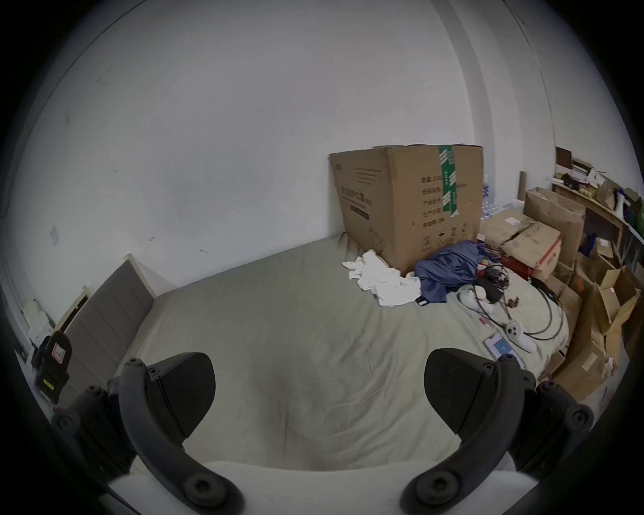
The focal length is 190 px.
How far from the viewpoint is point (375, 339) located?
0.523m

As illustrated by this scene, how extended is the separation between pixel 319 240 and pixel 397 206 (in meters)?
0.684

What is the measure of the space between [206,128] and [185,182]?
13.12 inches

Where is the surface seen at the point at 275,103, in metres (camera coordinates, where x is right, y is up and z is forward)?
(-0.256, 0.852, 0.802)

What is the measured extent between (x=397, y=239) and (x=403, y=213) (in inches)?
3.75

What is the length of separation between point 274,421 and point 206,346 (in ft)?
1.388

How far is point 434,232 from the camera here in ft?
2.162

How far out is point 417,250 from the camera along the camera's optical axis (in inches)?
26.68

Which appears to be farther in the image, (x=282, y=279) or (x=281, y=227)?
(x=281, y=227)

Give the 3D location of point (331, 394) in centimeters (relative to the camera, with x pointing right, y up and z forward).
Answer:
(2.4, -34.8, 40.7)

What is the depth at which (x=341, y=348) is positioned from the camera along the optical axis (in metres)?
0.526

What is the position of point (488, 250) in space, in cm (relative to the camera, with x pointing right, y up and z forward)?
(73.6, 3.5, 63.6)

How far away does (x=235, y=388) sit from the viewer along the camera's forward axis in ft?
1.474

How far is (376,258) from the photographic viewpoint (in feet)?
2.554

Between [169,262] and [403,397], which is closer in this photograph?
[403,397]

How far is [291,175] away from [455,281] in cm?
97.2

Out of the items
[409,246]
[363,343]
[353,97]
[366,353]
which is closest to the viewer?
[366,353]

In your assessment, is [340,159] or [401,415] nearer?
[401,415]

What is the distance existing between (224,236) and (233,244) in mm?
75

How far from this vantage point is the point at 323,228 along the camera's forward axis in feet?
4.015

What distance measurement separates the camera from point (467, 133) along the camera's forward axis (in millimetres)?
1088

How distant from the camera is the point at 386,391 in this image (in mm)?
380

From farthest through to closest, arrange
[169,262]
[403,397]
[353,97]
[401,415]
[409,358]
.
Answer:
1. [169,262]
2. [353,97]
3. [409,358]
4. [403,397]
5. [401,415]
